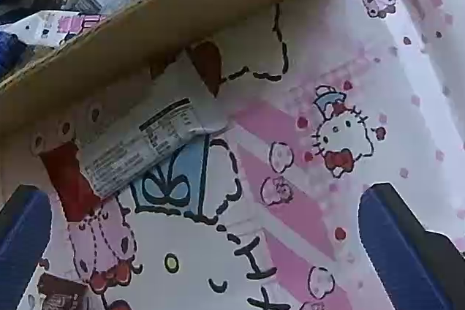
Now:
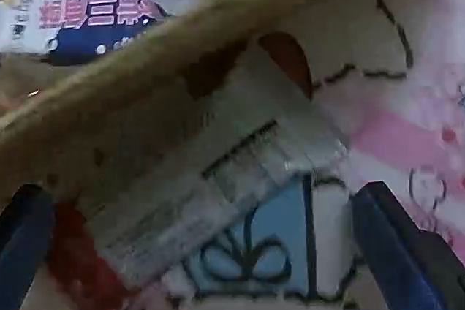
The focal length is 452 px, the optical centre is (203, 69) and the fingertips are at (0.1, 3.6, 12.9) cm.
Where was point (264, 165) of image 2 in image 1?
[174, 126]
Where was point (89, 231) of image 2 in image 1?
[78, 158]
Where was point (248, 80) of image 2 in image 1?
[176, 71]
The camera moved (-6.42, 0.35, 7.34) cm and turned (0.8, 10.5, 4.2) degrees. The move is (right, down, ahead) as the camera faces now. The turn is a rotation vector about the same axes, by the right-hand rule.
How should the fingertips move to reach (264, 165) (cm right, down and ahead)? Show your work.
Match in image 1: (174, 126)
Lens distortion: small
Without the rotation = (174, 126) rotated by (-0.8, -10.5, -4.2) degrees = (93, 139)
Shift in x = 93 - 264 = -171 px
Pixels from centre = 93 - 203 = -110 px
Depth = (focal length × move right - pixels from centre × move ahead) / shift = (452 × (-6.42) - (-110) × 7.34) / (-171) = (-2901.84 - (-807.4)) / (-171) = -2094.44 / (-171) = 12.2 cm
Right of the camera = (x - centre x) × depth / focal length = (264 - 203) × 12.2 / 452 = 1.6 cm
Down from the camera = (y - centre y) × depth / focal length = (165 - 69) × 12.2 / 452 = 2.6 cm
Offset = (right, down, depth) - fingertips = (1.6, 2.6, 12.2) - (0.1, 3.6, 12.9) = (1.5, -1.0, -0.7) cm
If I closed now, would that point be between the fingertips? maybe
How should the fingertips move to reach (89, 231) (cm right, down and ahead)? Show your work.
Match in image 1: (78, 158)
Lens distortion: noticeable, but triangulation still works here
Without the rotation = (78, 158) rotated by (-0.8, -10.5, -4.2) degrees = (-10, 184)
Shift in x = -10 - 89 = -99 px
Pixels from centre = -10 - 203 = -213 px
Depth = (focal length × move right - pixels from centre × move ahead) / shift = (452 × (-6.42) - (-213) × 7.34) / (-99) = (-2901.84 - (-1563.42)) / (-99) = -1338.42 / (-99) = 13.5 cm
Right of the camera ≈ -3.7 cm
Down from the camera ≈ 5.2 cm
Offset = (right, down, depth) - fingertips = (-3.7, 5.2, 13.5) - (0.1, 3.6, 12.9) = (-3.8, 1.6, 0.6) cm
If I closed now, would that point be between the fingertips? maybe
